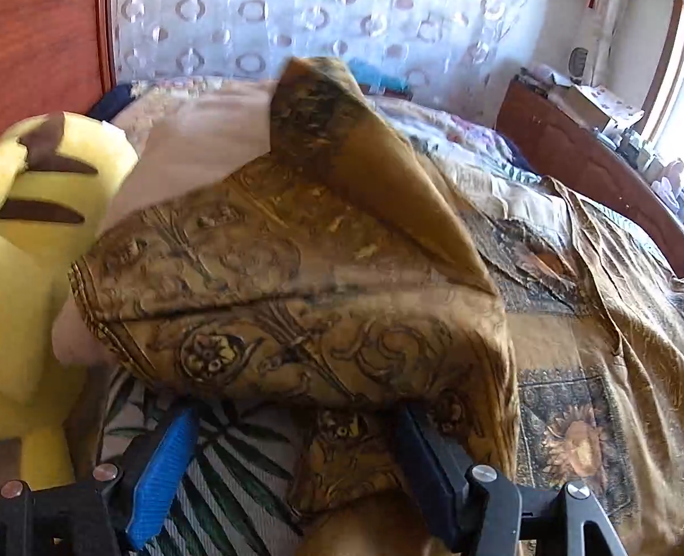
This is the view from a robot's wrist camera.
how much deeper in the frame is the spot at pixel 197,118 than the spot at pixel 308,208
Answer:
2.4 inches
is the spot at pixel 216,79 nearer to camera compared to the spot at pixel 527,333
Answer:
No
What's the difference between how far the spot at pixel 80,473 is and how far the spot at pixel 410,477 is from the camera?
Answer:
5.9 inches
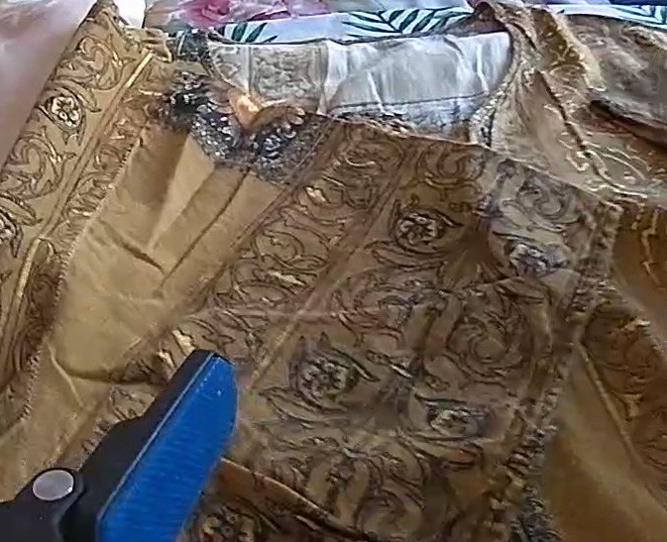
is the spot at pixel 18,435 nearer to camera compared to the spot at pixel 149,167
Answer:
Yes
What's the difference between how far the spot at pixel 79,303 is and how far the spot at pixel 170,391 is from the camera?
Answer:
4.1 inches
